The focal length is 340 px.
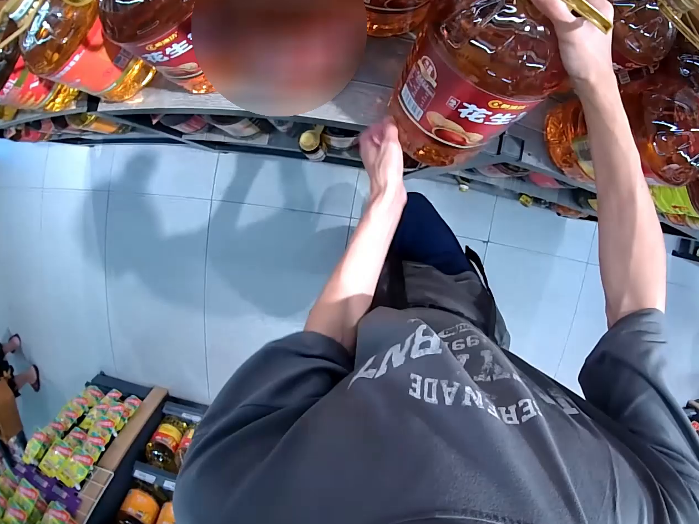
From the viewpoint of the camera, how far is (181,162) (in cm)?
136.3

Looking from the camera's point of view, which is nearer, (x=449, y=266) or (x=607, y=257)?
(x=607, y=257)

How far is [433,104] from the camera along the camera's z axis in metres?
0.328

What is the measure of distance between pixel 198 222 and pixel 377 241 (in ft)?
4.028

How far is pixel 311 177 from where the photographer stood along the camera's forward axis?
135.7 centimetres

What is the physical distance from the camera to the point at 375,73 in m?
0.488

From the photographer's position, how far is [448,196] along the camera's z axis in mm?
1361

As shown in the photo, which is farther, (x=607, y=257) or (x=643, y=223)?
(x=607, y=257)

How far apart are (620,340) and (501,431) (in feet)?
0.548

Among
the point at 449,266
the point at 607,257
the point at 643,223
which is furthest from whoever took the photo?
the point at 449,266

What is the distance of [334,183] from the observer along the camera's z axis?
137.8 cm

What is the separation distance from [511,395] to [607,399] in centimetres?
10.8

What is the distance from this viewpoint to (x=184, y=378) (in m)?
1.522

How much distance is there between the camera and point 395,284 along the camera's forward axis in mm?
501

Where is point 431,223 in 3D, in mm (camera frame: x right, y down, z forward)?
(187, -90, 767)

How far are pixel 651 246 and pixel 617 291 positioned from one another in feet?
0.198

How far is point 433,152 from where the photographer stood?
43.6 centimetres

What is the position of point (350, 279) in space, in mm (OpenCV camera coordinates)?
(2, 20, 408)

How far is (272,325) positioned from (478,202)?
1.038 metres

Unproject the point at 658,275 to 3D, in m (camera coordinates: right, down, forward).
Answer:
(0.283, 0.009, 0.220)

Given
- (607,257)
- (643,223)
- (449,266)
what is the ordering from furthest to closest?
(449,266) > (607,257) > (643,223)

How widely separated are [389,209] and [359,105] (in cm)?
20.2
